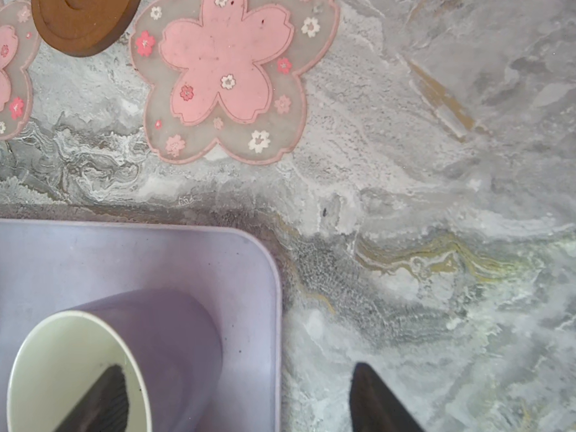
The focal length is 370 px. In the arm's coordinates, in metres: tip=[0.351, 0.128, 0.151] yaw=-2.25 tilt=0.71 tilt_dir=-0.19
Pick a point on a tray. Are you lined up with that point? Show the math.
Tray: pixel (52, 265)
Spot straight below the gripper: (319, 297)
Error right in the image ≈ -0.208 m
Error up in the image ≈ 0.012 m
Image right, in the arm's axes = (cos(yaw), sin(yaw)) = (cos(-2.25), sin(-2.25)) = (-0.628, -0.778)
Image up, in the arm's axes = (-sin(yaw), cos(yaw)) = (0.778, -0.628)
Move = error right · image right + error up · image up = -0.208 · (-0.628, -0.778) + 0.012 · (0.778, -0.628) = (0.140, 0.154) m
Goal = tip + move = (0.351, 0.128) + (0.140, 0.154) = (0.491, 0.282) m
Length of the move = √(0.140² + 0.154²) = 0.208 m
Lined up (within 0.02 m)? 0.208 ≥ 0.02, so no
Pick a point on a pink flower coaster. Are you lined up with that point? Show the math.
Pink flower coaster: pixel (226, 41)
Spot straight below the gripper: (319, 297)
Error right in the image ≈ -0.056 m
Error up in the image ≈ 0.157 m
Image right, in the arm's axes = (cos(yaw), sin(yaw)) = (cos(-2.25), sin(-2.25)) = (-0.628, -0.778)
Image up, in the arm's axes = (-sin(yaw), cos(yaw)) = (0.778, -0.628)
Move = error right · image right + error up · image up = -0.056 · (-0.628, -0.778) + 0.157 · (0.778, -0.628) = (0.157, -0.055) m
Goal = tip + move = (0.351, 0.128) + (0.157, -0.055) = (0.508, 0.073) m
Length of the move = √(0.157² + (-0.055)²) = 0.166 m
Lined up (within 0.02 m)? 0.166 ≥ 0.02, so no
